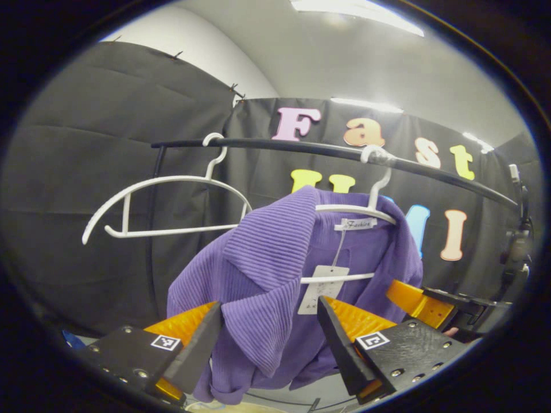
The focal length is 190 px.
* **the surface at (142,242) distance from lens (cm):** 77
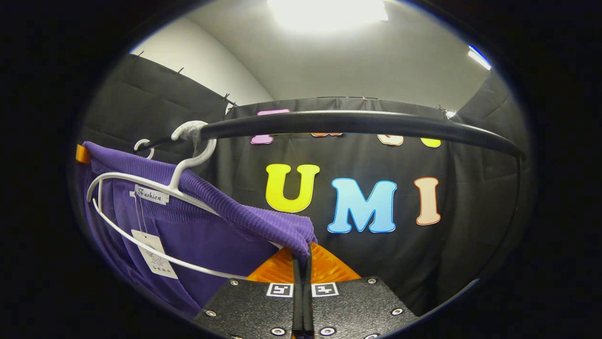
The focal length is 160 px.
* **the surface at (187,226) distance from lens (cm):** 13
